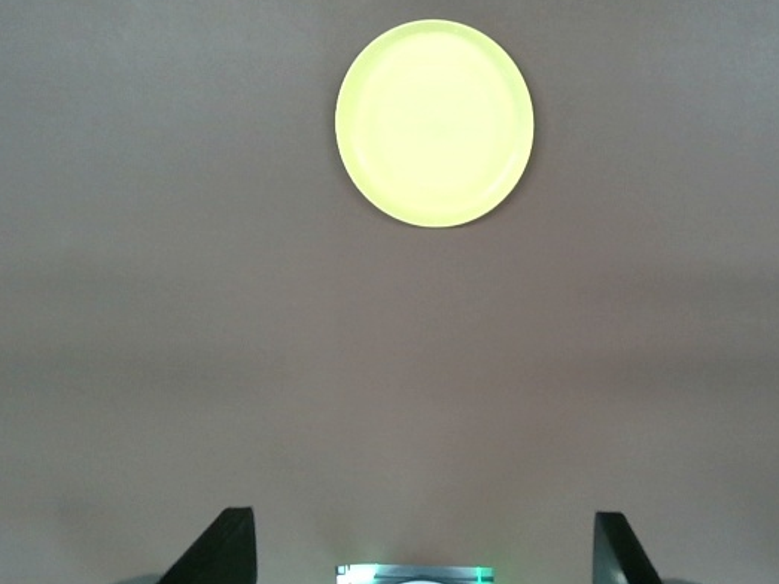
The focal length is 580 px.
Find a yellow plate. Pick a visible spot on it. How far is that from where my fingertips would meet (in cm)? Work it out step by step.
Where the fingertips would meet: at (430, 526), depth ≈ 16.4 cm
Yellow plate: at (432, 106), depth ≈ 54.3 cm
Ahead = object depth − fingertip depth = 54.3 − 16.4 = 37.9 cm
Right of the fingertips ≈ -2.3 cm
Down from the fingertips ≈ -25.8 cm
Straight-line distance = √(ahead² + right² + down²) = √(37.9² + (-2.3)² + (-25.8)²) = 45.9 cm
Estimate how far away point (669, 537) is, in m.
0.692
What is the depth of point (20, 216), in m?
0.579
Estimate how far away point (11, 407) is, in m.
0.646
